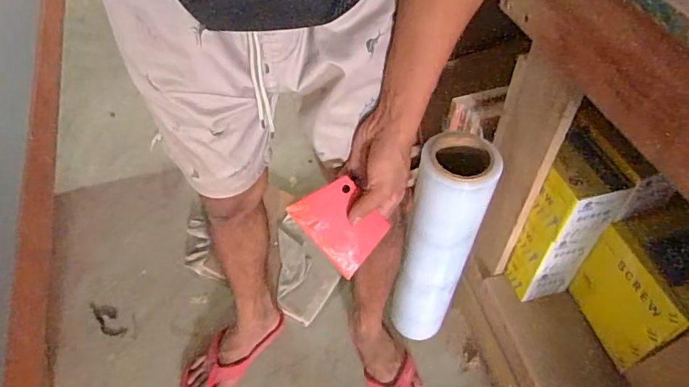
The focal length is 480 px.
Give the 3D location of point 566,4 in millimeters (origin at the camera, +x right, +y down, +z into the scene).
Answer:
(230, -196, 497)

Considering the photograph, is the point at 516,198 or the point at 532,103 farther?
the point at 516,198

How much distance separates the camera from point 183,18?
0.490 m

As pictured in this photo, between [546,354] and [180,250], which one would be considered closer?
[546,354]

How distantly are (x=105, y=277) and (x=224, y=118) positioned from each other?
2.495ft

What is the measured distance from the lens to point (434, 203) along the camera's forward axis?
715 mm

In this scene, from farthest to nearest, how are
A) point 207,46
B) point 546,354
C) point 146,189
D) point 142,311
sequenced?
point 146,189 > point 142,311 > point 546,354 > point 207,46

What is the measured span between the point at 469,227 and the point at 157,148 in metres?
1.028

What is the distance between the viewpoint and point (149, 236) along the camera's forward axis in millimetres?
1223

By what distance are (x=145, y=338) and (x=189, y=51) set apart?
761 mm

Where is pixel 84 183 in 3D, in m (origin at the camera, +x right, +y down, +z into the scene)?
(-0.736, -0.028, 1.354)

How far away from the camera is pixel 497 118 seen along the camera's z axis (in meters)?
0.776

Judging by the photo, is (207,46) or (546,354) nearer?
(207,46)

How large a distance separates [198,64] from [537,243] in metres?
0.576

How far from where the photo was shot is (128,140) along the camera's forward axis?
1.447 m

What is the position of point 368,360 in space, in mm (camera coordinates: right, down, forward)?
(47, 335, 957)

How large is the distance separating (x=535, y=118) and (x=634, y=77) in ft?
0.708

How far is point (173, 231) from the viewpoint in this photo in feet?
4.045

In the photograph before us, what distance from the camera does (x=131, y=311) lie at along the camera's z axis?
1084 mm

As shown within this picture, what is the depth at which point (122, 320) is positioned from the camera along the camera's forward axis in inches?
42.06

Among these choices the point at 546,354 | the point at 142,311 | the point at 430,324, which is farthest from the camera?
the point at 142,311

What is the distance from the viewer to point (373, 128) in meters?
0.531

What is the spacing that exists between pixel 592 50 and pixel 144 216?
1.135 m
